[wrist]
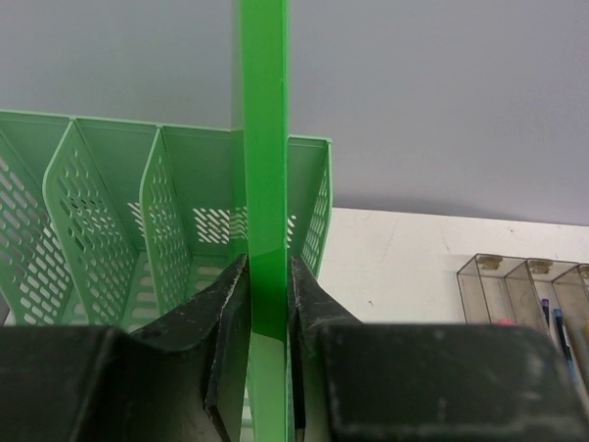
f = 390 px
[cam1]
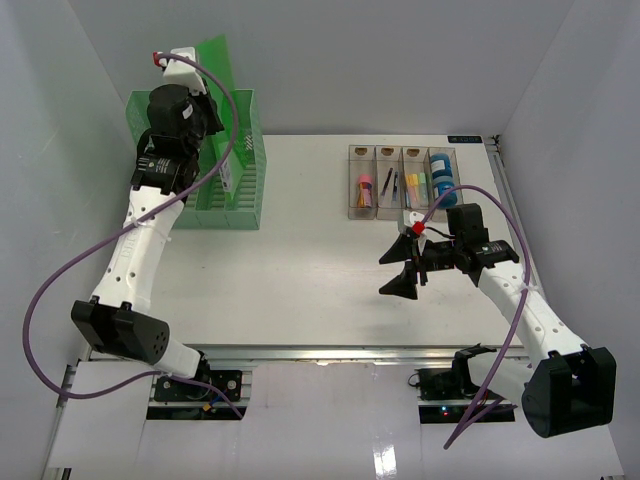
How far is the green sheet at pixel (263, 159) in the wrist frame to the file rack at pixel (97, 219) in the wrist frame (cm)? 37.7
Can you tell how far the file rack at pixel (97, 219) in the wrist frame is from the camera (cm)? 42.0
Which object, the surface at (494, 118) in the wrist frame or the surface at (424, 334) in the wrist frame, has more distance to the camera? surface at (494, 118) in the wrist frame
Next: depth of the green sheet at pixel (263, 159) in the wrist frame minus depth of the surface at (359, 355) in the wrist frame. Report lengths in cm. 7.4
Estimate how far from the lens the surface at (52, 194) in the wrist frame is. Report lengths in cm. 32.6
